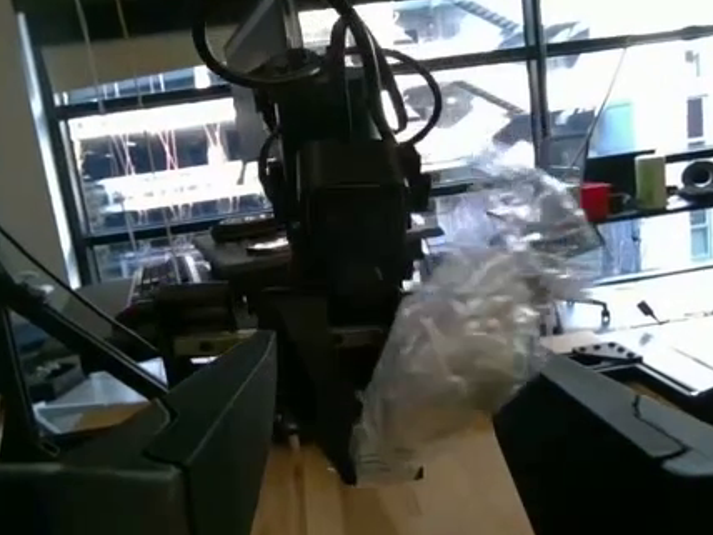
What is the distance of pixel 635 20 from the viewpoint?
3.452 m

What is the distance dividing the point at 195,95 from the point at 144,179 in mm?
611

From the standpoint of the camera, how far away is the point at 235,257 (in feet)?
3.406

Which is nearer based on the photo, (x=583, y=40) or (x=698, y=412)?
(x=698, y=412)

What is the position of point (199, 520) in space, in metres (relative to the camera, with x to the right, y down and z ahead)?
(-0.018, 0.029, 0.062)

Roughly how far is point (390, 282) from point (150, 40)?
338.6 centimetres

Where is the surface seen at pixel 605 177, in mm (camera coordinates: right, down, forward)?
(1100, -400, 2402)

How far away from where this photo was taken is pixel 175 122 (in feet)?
10.642

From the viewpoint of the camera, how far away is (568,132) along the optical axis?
3536mm

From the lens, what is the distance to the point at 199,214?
3368 millimetres

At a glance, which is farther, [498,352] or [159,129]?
[159,129]

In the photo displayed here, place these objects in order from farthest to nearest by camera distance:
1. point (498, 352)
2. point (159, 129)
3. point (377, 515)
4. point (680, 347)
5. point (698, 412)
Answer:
point (159, 129)
point (680, 347)
point (698, 412)
point (377, 515)
point (498, 352)

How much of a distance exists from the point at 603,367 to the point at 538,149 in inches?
123.24

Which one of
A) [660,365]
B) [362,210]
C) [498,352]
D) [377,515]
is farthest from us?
[660,365]

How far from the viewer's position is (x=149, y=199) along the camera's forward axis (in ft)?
10.927

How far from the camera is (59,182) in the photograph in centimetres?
317.3

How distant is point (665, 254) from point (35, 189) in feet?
12.957

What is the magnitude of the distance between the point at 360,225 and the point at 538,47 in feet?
11.949

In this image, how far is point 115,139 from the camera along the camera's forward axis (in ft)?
10.604

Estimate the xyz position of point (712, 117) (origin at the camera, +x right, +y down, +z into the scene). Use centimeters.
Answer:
(234.9, -99.3, 358.3)

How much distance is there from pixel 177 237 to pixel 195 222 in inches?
5.99

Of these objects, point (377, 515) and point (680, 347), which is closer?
point (377, 515)

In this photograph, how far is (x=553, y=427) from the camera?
0.079 m
